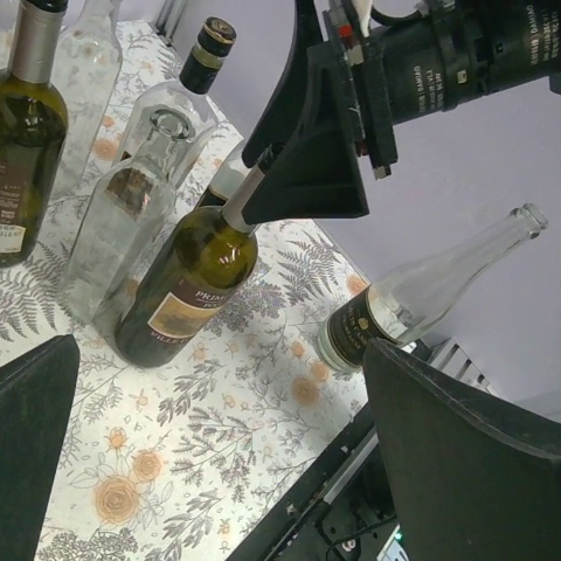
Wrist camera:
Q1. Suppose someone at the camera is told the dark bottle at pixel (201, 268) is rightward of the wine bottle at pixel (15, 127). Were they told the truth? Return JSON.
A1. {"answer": "yes"}

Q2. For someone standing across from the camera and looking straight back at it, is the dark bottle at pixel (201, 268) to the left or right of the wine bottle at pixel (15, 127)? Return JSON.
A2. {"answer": "left"}

